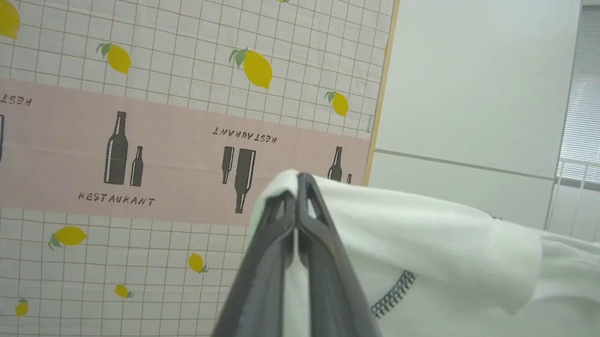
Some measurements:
[request] In this photo, does the tiled partition at x=88, y=137 lie less than 0.4 m from the point the shot was taken from?
a) Yes b) No
[reply] b)
[request] does the point at x=497, y=114 sit further than 3.1 m away from the lens
a) Yes b) No
[reply] b)
[request] Would you say the point at x=422, y=59 is behind the point at x=533, y=63, depth-wise, from the camera's view?
a) Yes b) No
[reply] b)
[request] Of the point at x=550, y=6 and the point at x=262, y=21, which has the smaller depth?
a) the point at x=262, y=21 b) the point at x=550, y=6
[reply] a)
